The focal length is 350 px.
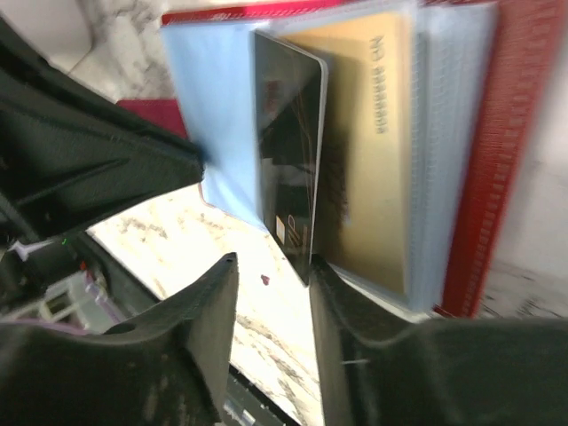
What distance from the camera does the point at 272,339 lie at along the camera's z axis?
242mm

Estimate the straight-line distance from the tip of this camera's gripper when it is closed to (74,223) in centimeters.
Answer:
9.8

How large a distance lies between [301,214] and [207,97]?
0.238 feet

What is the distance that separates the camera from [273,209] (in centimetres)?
15.0

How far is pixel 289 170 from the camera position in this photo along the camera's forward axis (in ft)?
0.419

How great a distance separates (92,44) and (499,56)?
9.76 inches

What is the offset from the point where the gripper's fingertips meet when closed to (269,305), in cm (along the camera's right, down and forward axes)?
(-0.5, 3.9, 7.5)

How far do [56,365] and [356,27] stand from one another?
9.6 cm

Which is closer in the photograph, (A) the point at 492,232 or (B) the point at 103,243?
(A) the point at 492,232

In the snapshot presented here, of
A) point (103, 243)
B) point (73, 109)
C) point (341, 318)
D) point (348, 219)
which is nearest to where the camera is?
point (341, 318)

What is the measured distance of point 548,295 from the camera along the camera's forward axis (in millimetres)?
105

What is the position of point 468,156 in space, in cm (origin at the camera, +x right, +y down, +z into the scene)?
(5.0, -1.6, 9.6)

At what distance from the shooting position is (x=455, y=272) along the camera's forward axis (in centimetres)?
11.5

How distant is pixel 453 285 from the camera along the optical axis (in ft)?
0.386

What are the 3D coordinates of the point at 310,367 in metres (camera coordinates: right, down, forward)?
(0.015, 0.099, 0.224)

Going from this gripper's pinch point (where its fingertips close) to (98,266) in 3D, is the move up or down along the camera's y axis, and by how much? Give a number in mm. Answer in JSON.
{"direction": "down", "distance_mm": 55}

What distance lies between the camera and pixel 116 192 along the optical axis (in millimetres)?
169

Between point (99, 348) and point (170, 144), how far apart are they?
0.150m

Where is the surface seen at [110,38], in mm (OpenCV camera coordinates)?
(-110, -110, 214)

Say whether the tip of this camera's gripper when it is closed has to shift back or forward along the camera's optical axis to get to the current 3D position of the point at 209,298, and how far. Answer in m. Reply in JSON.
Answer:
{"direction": "back", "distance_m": 0.054}

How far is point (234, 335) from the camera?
286 millimetres

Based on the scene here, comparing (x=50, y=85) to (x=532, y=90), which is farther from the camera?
(x=50, y=85)

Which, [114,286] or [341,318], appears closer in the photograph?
[341,318]

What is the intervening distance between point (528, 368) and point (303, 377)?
0.229m

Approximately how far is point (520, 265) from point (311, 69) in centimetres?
8.8

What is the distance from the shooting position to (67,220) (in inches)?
6.48

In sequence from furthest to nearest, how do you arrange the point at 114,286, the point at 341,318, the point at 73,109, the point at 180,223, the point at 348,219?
the point at 114,286 → the point at 180,223 → the point at 73,109 → the point at 348,219 → the point at 341,318
